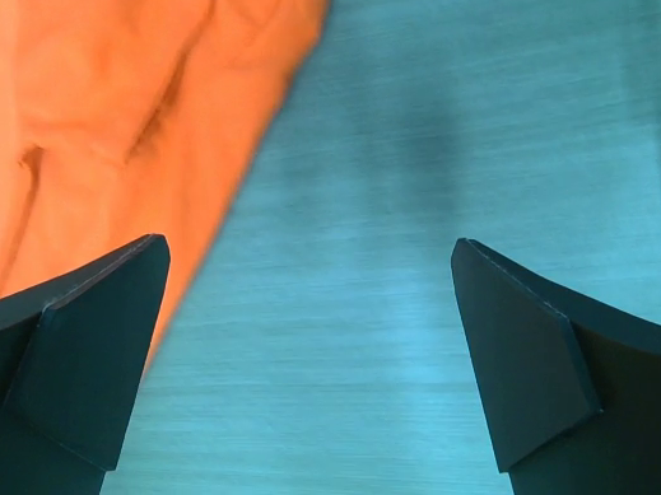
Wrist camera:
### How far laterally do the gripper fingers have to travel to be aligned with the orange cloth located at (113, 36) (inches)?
left by 3.8

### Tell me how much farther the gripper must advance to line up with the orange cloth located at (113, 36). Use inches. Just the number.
5.1

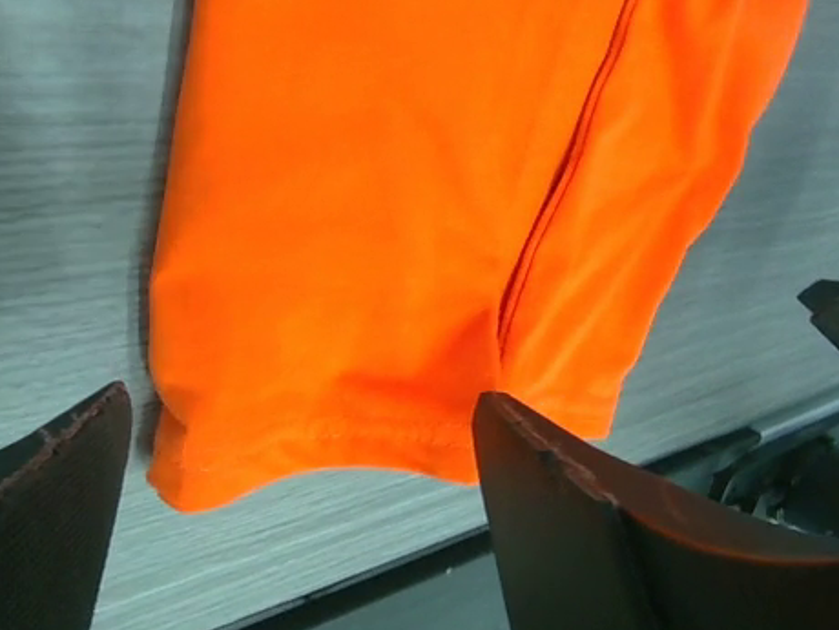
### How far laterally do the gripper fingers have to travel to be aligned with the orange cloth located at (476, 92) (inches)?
right by 1.9

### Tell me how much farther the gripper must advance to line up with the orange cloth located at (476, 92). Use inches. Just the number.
3.7

